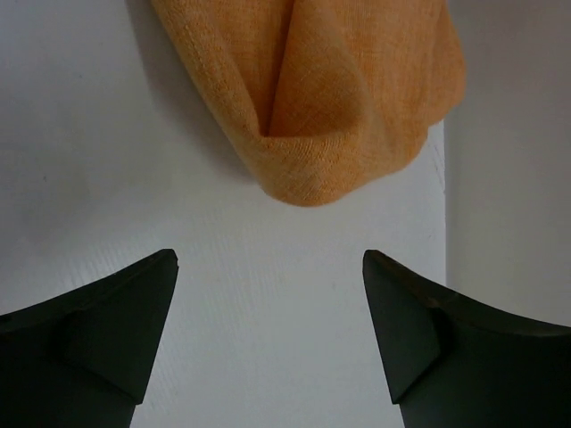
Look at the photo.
**What distance separates the surface at column 29, row 168 from the camera? [centimeters] Leave out the unit.**
14.8

**How far does the camera sit from the surface at column 108, row 300? [centimeters] Leave out the unit.**
9.1

**Less than 31 cm from the camera: is that where the surface at column 440, row 243 is? Answer yes or no.**
No.

**How far into the scene is the surface at column 145, row 19, counting from the camera? [centimeters] Leave out the unit.**
17.6

**Is the surface at column 186, row 382 less than 15 cm from the camera? Answer yes or no.**
No.

